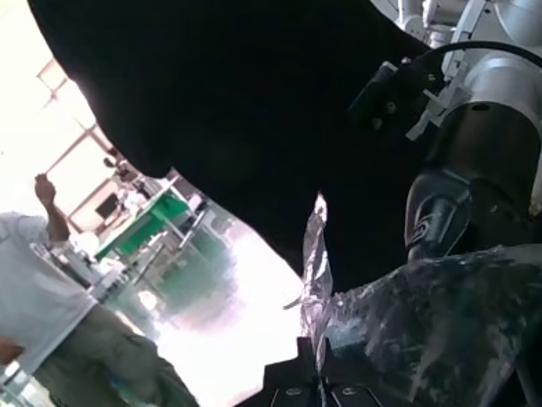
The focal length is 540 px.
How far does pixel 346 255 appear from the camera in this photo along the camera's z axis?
71.6cm

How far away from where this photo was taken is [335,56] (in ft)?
2.087

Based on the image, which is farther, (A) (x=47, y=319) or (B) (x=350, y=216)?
(A) (x=47, y=319)

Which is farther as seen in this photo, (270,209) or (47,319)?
(47,319)

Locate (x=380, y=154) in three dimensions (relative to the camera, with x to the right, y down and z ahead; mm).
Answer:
(136, -62, 671)

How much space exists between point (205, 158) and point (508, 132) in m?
0.408

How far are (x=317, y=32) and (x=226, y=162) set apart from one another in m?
0.195

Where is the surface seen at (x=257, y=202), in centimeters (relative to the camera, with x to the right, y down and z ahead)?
(-1.7, -0.2, 70.9)

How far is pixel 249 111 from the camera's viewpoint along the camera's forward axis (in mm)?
644

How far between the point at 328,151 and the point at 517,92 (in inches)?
11.57

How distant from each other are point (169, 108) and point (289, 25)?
6.96 inches

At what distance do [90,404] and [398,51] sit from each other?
7.289 ft

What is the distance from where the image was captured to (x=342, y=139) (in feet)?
2.154

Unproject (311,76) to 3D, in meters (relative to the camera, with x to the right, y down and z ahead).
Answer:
(0.048, -0.150, 0.633)

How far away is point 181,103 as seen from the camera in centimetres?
64.9

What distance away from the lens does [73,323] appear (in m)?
2.331

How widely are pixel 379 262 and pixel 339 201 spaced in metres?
0.098

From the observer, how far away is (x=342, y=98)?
2.124 ft

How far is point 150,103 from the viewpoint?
0.658m

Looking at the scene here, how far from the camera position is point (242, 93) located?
2.081ft
